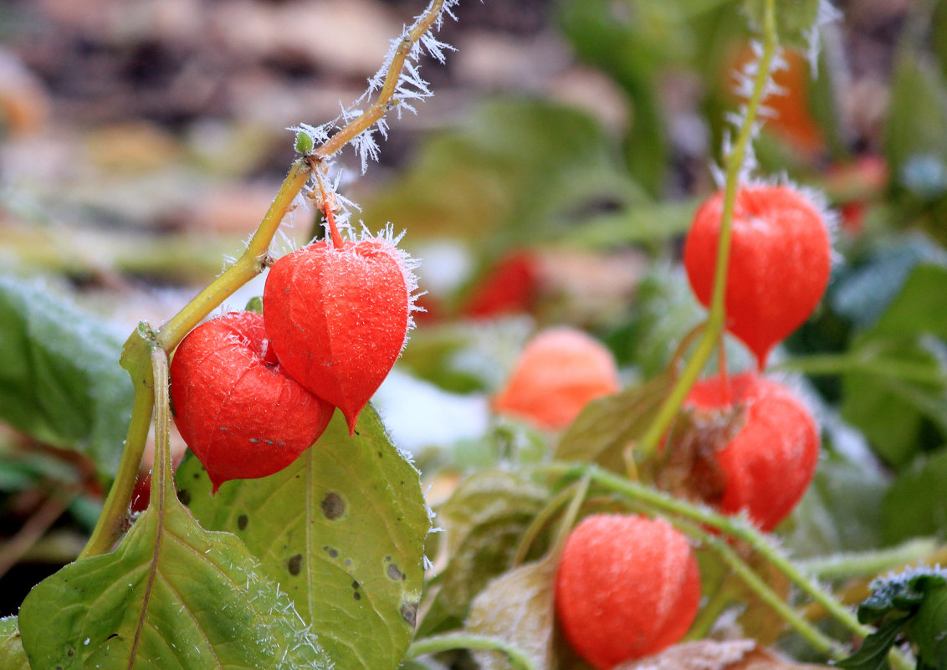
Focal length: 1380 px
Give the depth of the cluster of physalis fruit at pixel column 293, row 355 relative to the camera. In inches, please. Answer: 14.3
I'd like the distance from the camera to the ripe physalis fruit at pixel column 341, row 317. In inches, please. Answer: 14.2
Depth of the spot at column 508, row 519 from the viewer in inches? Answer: 21.1
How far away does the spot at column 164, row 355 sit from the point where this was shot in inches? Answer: 14.5
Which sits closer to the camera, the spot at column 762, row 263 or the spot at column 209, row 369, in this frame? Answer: spot at column 209, row 369
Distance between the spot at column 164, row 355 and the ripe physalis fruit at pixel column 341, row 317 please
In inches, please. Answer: 1.9
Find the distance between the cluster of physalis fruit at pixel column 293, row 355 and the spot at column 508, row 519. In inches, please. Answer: 7.6
